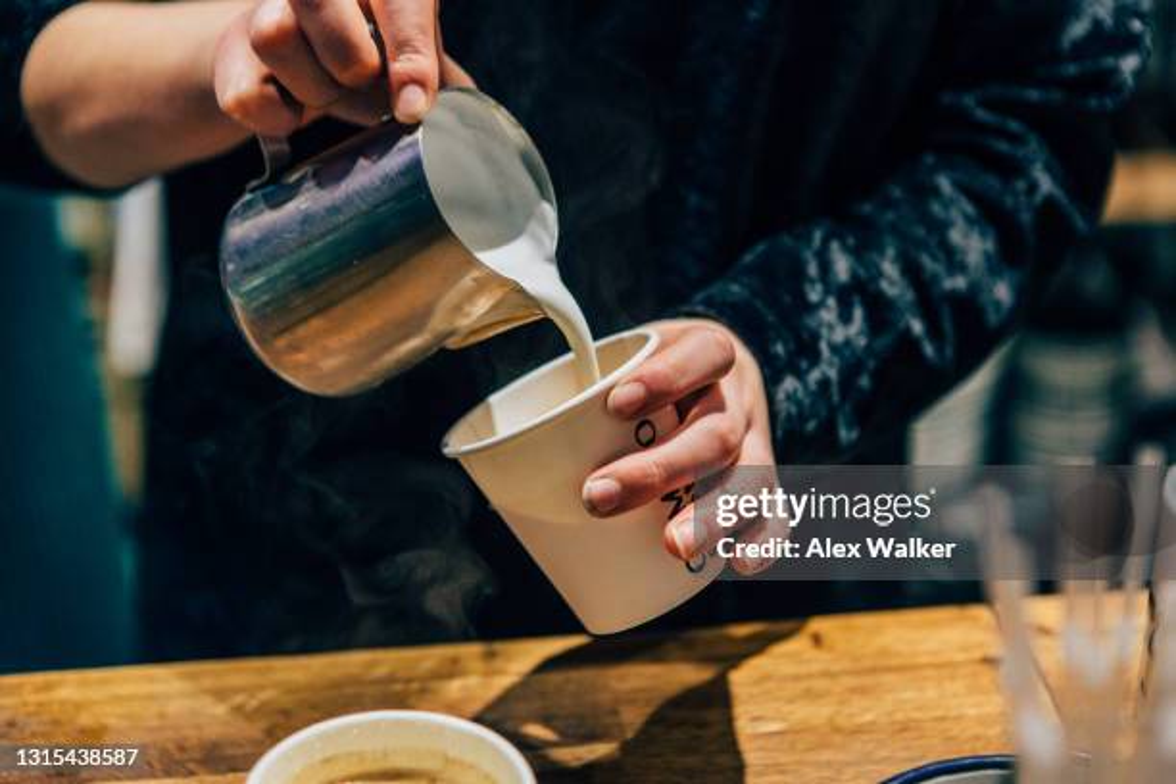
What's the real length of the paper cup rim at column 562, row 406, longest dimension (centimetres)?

Probably 8.5 centimetres.

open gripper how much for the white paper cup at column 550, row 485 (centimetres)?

Just about 9.2 centimetres.

